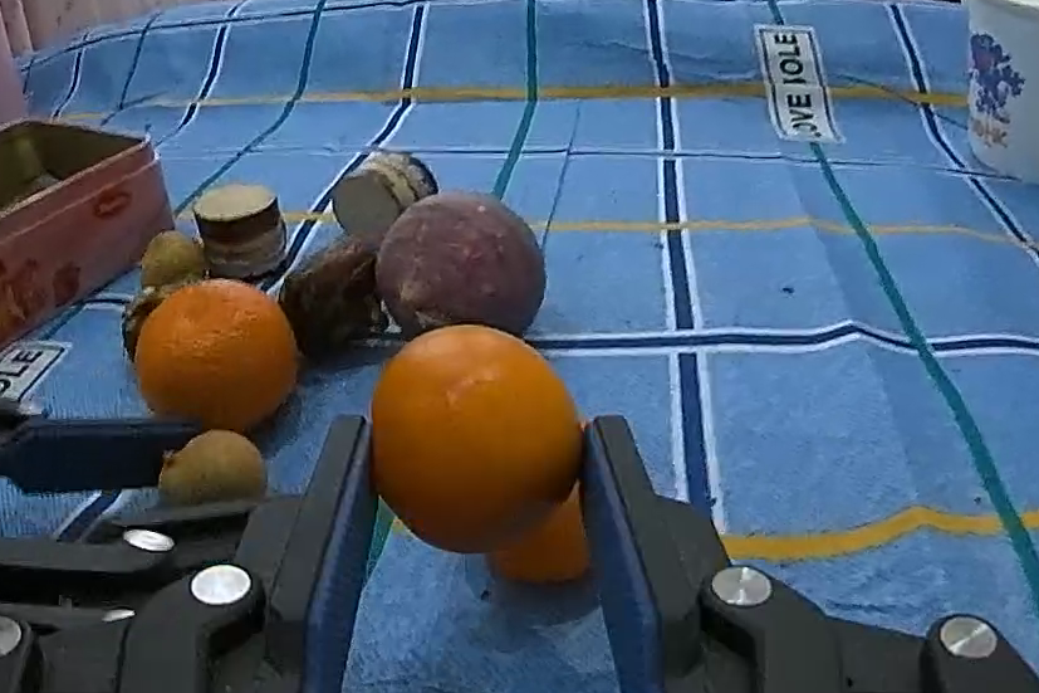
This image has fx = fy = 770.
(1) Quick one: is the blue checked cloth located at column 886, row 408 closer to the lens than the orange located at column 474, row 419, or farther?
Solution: farther
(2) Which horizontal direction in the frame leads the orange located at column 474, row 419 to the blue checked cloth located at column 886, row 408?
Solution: right
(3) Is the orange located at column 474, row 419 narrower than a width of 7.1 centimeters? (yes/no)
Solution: yes
